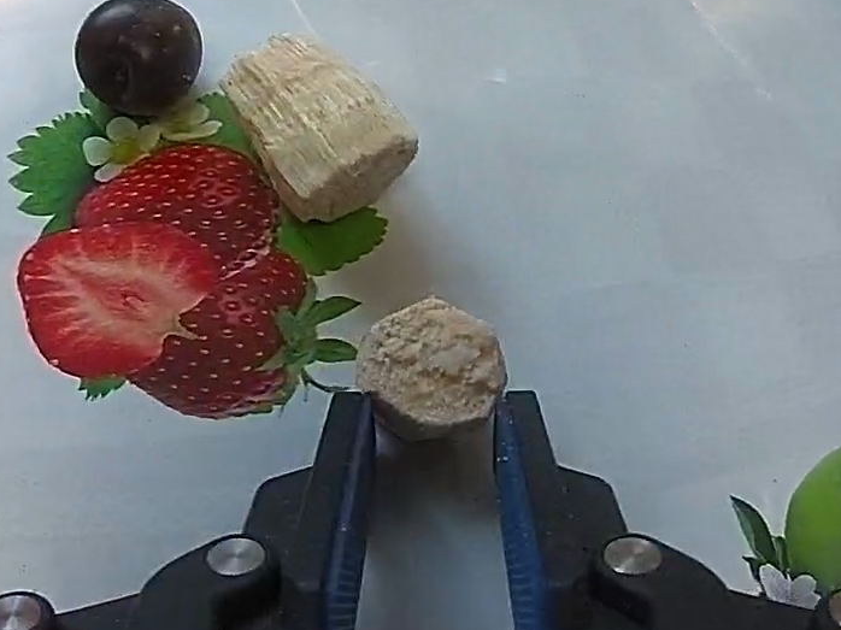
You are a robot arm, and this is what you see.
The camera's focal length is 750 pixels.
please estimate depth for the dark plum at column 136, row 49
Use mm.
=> 141 mm.
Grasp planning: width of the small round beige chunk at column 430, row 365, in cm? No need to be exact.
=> 2 cm.
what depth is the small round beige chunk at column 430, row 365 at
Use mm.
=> 117 mm.
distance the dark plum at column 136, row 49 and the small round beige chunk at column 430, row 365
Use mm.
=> 87 mm.
